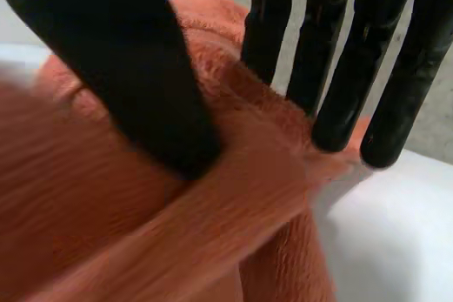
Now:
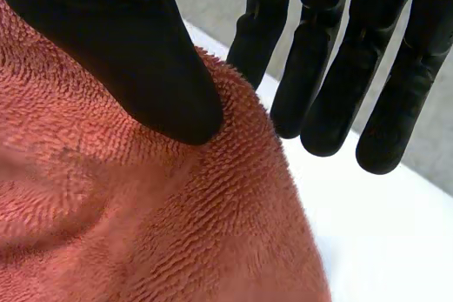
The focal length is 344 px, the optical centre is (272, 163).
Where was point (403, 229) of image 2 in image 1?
out of view
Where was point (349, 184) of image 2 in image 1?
[441, 206]
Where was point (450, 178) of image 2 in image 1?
out of view
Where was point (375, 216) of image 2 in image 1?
out of view
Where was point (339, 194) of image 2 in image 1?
[436, 218]
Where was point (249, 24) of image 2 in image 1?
moved
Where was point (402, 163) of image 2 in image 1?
out of view
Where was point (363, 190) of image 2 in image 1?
out of view
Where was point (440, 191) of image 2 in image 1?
out of view
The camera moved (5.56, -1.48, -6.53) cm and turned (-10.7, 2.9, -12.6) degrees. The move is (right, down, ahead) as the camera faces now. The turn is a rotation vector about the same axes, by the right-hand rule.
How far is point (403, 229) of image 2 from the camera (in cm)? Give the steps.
Same point in image 1: out of view, so can't triangulate
Depth ≈ 41.9 cm
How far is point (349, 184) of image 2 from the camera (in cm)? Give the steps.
Same point in image 1: (441, 206)
Lens distortion: small
Without the rotation = (441, 206) rotated by (10.7, -2.9, 12.6) degrees = (412, 174)
Parallax in x = 412 - 349 = 63 px
Pixels from centre = 412 - 272 = 140 px
Depth = (focal length × move right - pixels from centre × move ahead) / parallax = (344 × 5.56 - 140 × (-6.53)) / 63 = (1912.64 - (-914.2)) / 63 = 2826.84 / 63 = 44.9 cm
